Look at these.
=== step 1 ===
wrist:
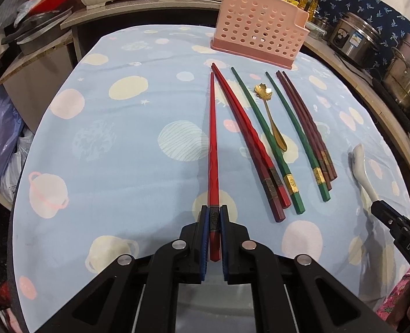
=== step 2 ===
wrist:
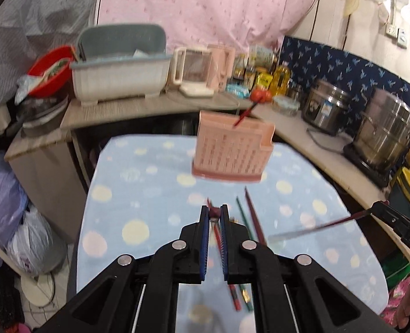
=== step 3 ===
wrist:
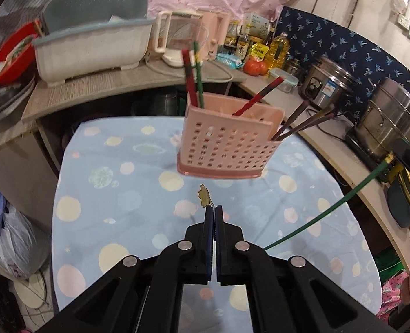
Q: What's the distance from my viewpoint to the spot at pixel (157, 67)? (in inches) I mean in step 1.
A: 9 inches
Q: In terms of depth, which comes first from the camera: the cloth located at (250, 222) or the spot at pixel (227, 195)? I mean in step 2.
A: The cloth located at (250, 222)
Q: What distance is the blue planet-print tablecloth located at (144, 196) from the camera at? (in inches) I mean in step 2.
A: 14 inches
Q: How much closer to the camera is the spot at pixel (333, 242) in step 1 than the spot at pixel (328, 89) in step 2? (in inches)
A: 21 inches
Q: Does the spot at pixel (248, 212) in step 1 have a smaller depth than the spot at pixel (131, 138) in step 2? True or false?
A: True
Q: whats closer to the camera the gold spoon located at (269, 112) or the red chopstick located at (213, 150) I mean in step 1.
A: The red chopstick
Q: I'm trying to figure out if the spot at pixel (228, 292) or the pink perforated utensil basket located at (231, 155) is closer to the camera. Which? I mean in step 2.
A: The spot at pixel (228, 292)
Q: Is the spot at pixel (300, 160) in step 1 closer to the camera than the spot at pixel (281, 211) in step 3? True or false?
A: True
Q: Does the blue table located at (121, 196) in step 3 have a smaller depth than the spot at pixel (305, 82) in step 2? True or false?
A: True
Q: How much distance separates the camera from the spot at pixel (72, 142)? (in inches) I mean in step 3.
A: 13 inches
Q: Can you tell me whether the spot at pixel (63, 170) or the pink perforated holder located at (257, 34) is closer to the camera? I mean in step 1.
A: The spot at pixel (63, 170)
